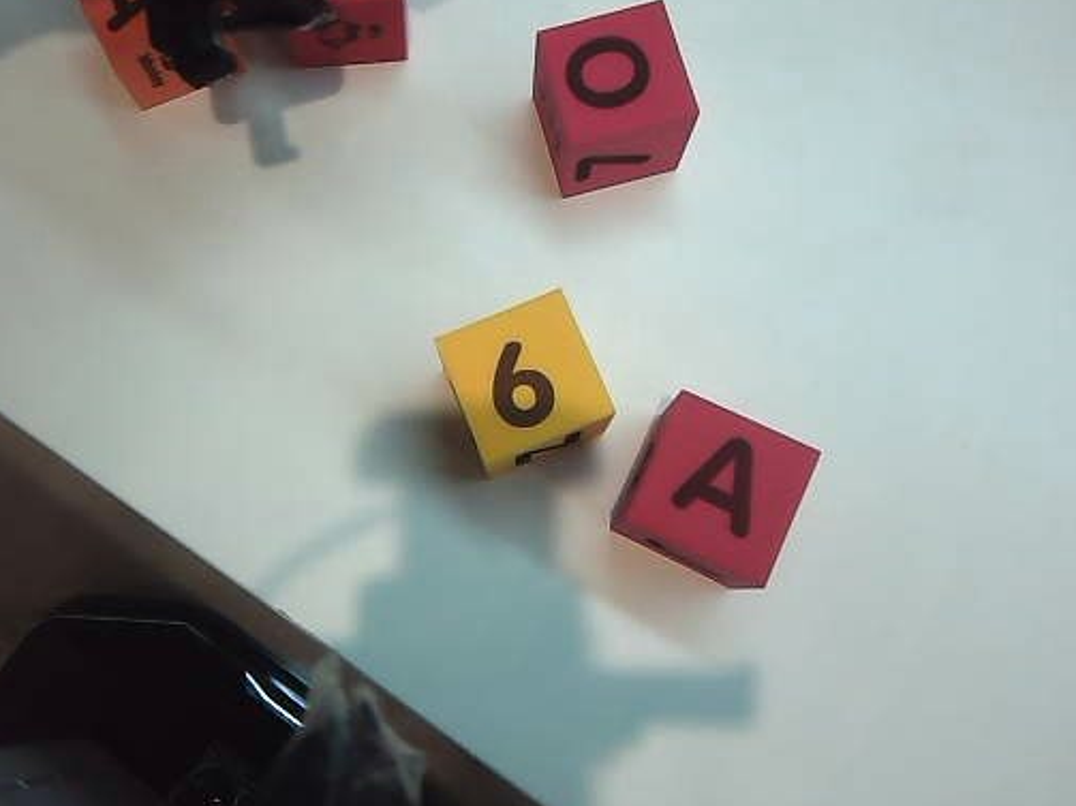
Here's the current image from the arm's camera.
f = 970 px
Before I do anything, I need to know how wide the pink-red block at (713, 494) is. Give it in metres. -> 0.052 m.
